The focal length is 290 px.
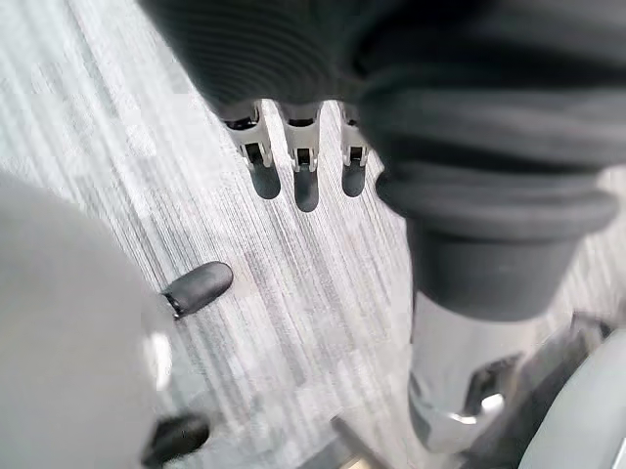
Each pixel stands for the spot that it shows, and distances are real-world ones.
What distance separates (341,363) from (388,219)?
0.35 metres

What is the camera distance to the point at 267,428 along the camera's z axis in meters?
0.58

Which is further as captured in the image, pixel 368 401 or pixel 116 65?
pixel 368 401

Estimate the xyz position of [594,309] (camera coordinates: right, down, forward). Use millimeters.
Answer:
(1055, 261, 1137)

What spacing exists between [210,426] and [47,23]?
2.462 feet

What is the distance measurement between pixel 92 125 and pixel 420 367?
636 millimetres

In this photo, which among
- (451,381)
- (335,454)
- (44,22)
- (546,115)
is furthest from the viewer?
(335,454)

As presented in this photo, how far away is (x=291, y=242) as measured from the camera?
62.0 centimetres

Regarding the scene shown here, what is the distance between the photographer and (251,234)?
1.937 ft

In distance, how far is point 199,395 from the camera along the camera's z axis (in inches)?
21.16

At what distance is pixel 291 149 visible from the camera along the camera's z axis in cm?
14.6

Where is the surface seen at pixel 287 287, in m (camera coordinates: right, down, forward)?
(-0.072, 0.095, 0.610)

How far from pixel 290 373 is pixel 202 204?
37.9cm

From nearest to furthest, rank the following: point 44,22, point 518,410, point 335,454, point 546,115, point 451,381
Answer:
point 546,115 < point 451,381 < point 44,22 < point 335,454 < point 518,410

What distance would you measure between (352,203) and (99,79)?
1.712 feet

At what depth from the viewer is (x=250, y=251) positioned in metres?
0.59

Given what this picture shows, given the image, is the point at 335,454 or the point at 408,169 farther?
the point at 335,454

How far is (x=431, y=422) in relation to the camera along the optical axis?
0.09 meters

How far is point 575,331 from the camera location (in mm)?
1059

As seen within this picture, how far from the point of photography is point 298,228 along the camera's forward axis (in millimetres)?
627

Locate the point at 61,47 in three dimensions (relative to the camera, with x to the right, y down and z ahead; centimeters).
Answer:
(-43.6, -32.6, 48.7)

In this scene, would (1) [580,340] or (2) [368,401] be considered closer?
(2) [368,401]

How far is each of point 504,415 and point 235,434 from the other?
75.4 cm
